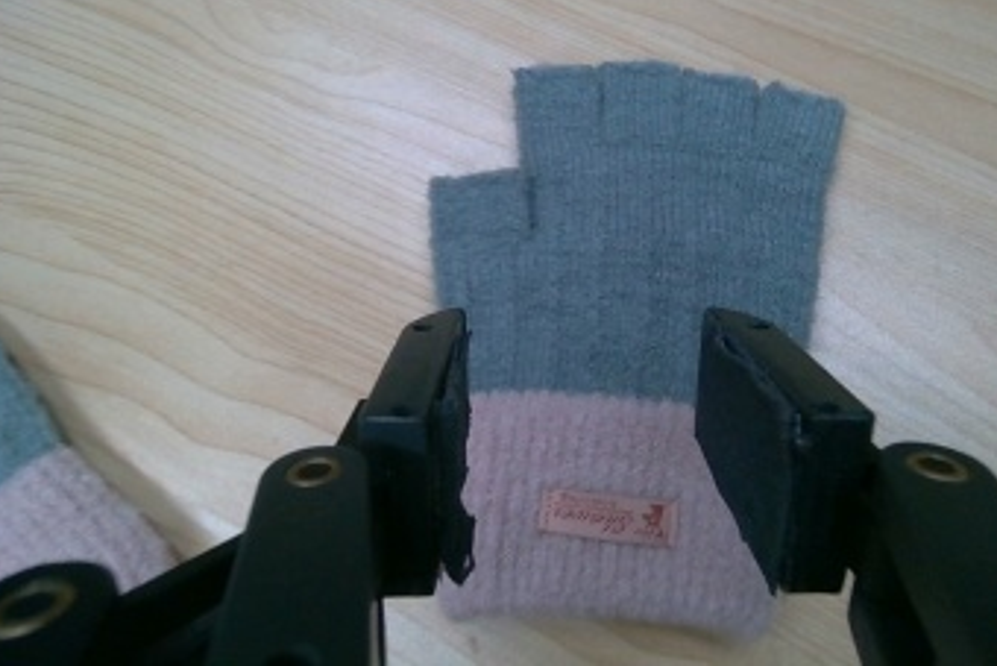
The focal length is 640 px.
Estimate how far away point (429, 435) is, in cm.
7.4
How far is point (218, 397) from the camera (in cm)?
18.2
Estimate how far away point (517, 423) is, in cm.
16.9
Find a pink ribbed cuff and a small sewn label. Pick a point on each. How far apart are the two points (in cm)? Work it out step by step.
Pink ribbed cuff: at (593, 444), depth ≈ 16.7 cm
Small sewn label: at (611, 517), depth ≈ 16.3 cm
Gap across the image ≈ 1.9 cm
Depth gap = 16.7 - 16.3 = 0.4 cm
Straight-line distance = √(gap across the image² + depth gap²) = √(1.9² + 0.4²) = 1.9 cm
